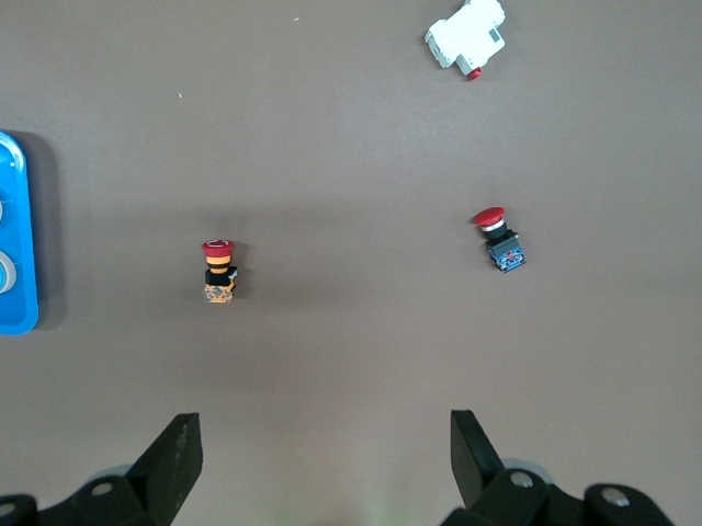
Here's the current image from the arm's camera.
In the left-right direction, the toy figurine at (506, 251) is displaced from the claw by two hundred six millimetres to the right.
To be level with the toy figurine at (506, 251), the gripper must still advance three hundred seventy-two millimetres.
